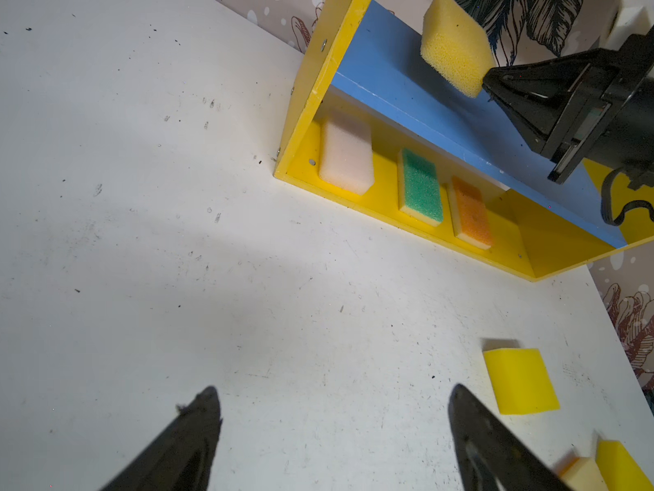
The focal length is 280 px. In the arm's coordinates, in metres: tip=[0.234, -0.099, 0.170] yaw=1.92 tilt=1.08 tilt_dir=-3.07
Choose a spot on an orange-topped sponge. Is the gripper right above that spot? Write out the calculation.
Orange-topped sponge: pixel (466, 205)
Where the gripper would land: (233, 411)
Gap right in the picture ≈ 0.324 m
Gap up in the picture ≈ 0.279 m
Picture right, in the arm's axes = (cos(yaw), sin(yaw)) = (cos(1.92), sin(1.92)) = (-0.342, 0.940)
Picture up, in the arm's axes = (-sin(yaw), cos(yaw)) = (-0.940, -0.342)
Move = gap right × picture right + gap up × picture up = 0.324 × (-0.342, 0.940) + 0.279 × (-0.940, -0.342) = (-0.373, 0.209) m
Goal = tip + move = (0.234, -0.099) + (-0.373, 0.209) = (-0.139, 0.110) m
Length of the move = √((-0.373)² + 0.209²) = 0.428 m
Lined up (within 0.02 m)? 0.428 ≥ 0.02, so no
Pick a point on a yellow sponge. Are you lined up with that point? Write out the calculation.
Yellow sponge: pixel (524, 391)
Where the gripper would land: (233, 411)
Gap right in the picture ≈ 0.336 m
Gap up in the picture ≈ 0.020 m
Picture right, in the arm's axes = (cos(yaw), sin(yaw)) = (cos(1.92), sin(1.92)) = (-0.342, 0.940)
Picture up, in the arm's axes = (-sin(yaw), cos(yaw)) = (-0.940, -0.342)
Move = gap right × picture right + gap up × picture up = 0.336 × (-0.342, 0.940) + 0.020 × (-0.940, -0.342) = (-0.134, 0.309) m
Goal = tip + move = (0.234, -0.099) + (-0.134, 0.309) = (0.100, 0.210) m
Length of the move = √((-0.134)² + 0.309²) = 0.337 m
Lined up (within 0.02 m)? 0.337 ≥ 0.02, so no
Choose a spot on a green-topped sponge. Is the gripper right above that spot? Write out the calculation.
Green-topped sponge: pixel (417, 179)
Where the gripper would land: (233, 411)
Gap right in the picture ≈ 0.219 m
Gap up in the picture ≈ 0.289 m
Picture right, in the arm's axes = (cos(yaw), sin(yaw)) = (cos(1.92), sin(1.92)) = (-0.342, 0.940)
Picture up, in the arm's axes = (-sin(yaw), cos(yaw)) = (-0.940, -0.342)
Move = gap right × picture right + gap up × picture up = 0.219 × (-0.342, 0.940) + 0.289 × (-0.940, -0.342) = (-0.347, 0.107) m
Goal = tip + move = (0.234, -0.099) + (-0.347, 0.107) = (-0.113, 0.008) m
Length of the move = √((-0.347)² + 0.107²) = 0.363 m
Lined up (within 0.02 m)? 0.363 ≥ 0.02, so no
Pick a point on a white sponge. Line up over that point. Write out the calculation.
White sponge: pixel (347, 150)
Where the gripper would land: (233, 411)
Gap right in the picture ≈ 0.090 m
Gap up in the picture ≈ 0.279 m
Picture right, in the arm's axes = (cos(yaw), sin(yaw)) = (cos(1.92), sin(1.92)) = (-0.342, 0.940)
Picture up, in the arm's axes = (-sin(yaw), cos(yaw)) = (-0.940, -0.342)
Move = gap right × picture right + gap up × picture up = 0.090 × (-0.342, 0.940) + 0.279 × (-0.940, -0.342) = (-0.293, -0.011) m
Goal = tip + move = (0.234, -0.099) + (-0.293, -0.011) = (-0.059, -0.110) m
Length of the move = √((-0.293)² + (-0.011)²) = 0.293 m
Lined up already (within 0.02 m)? 0.293 ≥ 0.02, so no
